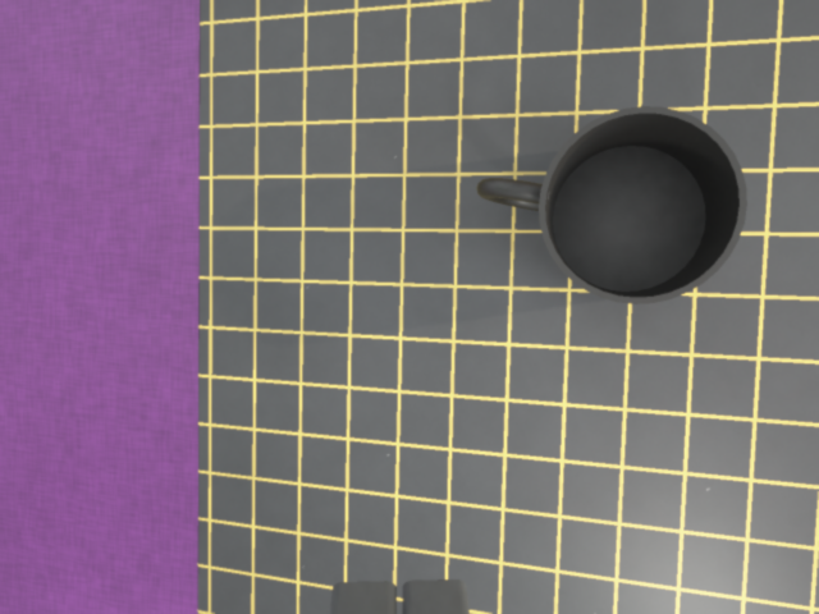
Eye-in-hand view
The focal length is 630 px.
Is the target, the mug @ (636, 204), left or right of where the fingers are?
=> Right
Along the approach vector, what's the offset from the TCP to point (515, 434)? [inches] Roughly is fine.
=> 10 inches
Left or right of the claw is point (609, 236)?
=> Right
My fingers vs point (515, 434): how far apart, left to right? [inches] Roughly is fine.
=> 3 inches right
